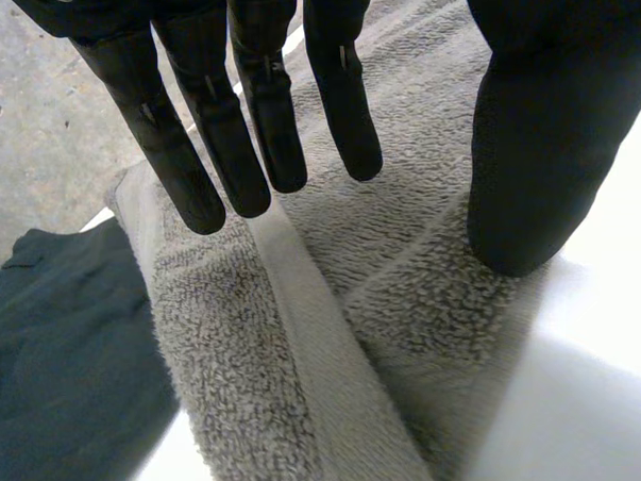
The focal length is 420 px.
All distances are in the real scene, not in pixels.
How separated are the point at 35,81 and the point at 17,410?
0.45 metres

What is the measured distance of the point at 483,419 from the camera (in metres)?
0.10

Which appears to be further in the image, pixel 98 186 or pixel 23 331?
pixel 98 186

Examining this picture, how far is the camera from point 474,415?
0.320 ft

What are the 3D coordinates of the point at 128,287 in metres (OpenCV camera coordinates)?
(-0.107, 0.026, 0.232)

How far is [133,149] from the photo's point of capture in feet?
1.86

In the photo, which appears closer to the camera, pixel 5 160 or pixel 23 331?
pixel 23 331

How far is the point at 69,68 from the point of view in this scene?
51.0 centimetres

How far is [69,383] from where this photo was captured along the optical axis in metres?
0.19

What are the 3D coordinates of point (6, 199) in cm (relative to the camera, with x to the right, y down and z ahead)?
(-37.3, -4.9, 50.0)

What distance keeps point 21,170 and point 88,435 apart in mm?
467

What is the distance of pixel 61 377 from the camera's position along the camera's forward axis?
7.71 inches

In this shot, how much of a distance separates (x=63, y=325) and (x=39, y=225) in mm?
369

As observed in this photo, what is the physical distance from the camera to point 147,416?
0.15 meters

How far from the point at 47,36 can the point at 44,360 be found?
0.45 m

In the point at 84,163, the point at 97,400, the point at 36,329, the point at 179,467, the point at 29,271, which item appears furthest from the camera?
the point at 84,163

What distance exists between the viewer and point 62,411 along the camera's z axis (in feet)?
0.57

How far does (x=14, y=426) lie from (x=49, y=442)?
30 millimetres

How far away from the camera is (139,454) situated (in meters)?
0.14

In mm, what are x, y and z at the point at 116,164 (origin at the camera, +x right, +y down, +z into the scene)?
(-271, -101, 559)

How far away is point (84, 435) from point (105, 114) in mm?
489

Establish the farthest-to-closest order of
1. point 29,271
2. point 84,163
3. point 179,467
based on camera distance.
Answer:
point 84,163, point 29,271, point 179,467

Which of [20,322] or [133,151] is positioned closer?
[20,322]
